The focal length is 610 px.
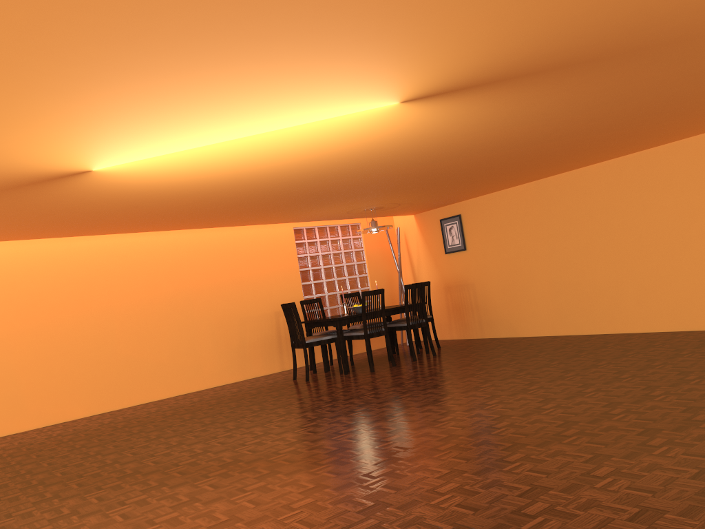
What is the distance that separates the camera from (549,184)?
657 centimetres

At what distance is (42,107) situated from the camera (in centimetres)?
238

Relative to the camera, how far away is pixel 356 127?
11.0 ft

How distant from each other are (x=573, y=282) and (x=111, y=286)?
481 centimetres

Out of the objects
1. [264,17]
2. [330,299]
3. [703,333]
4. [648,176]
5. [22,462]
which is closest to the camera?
[264,17]

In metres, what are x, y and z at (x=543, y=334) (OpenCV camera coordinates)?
(2.13, 0.78, 6.82)

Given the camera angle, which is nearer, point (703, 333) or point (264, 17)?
point (264, 17)

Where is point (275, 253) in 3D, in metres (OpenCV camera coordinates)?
(-0.94, -0.14, 7.43)

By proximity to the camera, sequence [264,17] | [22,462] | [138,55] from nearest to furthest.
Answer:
1. [264,17]
2. [138,55]
3. [22,462]

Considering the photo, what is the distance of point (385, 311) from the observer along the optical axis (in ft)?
21.5

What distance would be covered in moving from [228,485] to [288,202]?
3137mm

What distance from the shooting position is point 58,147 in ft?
9.54

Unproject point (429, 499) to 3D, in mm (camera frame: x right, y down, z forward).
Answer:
(291, 892, 2317)

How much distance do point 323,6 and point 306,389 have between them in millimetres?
4156

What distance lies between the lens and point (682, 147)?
215 inches

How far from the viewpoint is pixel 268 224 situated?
7426 mm

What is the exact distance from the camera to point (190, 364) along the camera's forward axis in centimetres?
663

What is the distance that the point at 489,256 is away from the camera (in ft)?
24.0

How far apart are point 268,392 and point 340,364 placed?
89 cm

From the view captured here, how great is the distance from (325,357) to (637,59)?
4.51 metres

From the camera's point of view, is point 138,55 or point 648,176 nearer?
point 138,55

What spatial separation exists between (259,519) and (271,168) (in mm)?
2359
